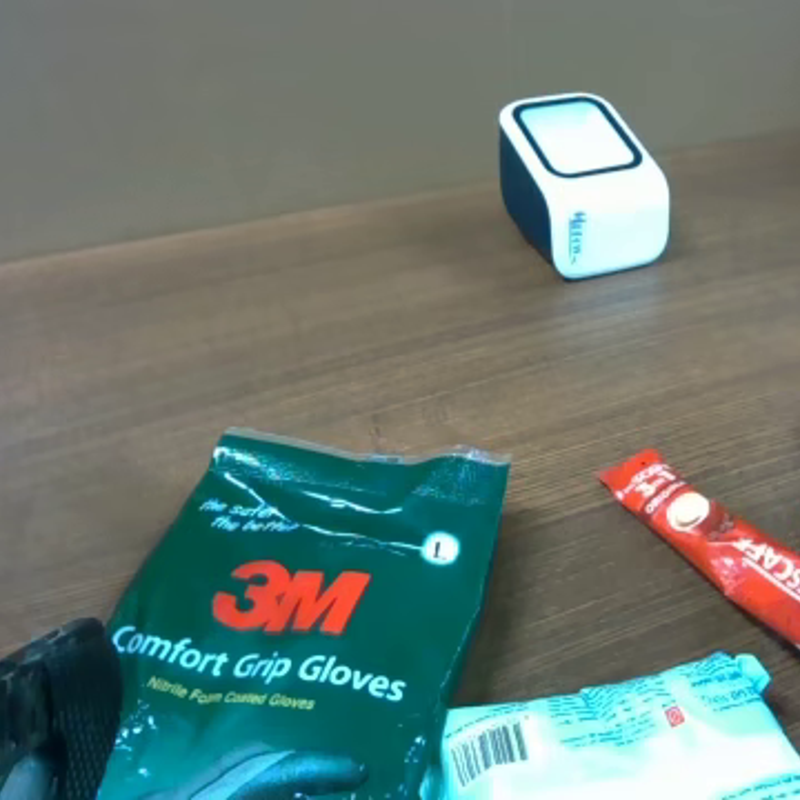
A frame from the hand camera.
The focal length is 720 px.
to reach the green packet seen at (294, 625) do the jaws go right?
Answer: no
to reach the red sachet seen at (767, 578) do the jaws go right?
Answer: yes
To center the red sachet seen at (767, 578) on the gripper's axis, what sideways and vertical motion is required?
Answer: Move 10 cm right and 10 cm down.
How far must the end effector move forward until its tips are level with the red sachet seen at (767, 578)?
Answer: 14 cm more.
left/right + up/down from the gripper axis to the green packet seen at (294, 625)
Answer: Shift 7 cm left and 11 cm down.
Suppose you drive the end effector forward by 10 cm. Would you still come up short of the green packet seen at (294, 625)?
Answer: yes
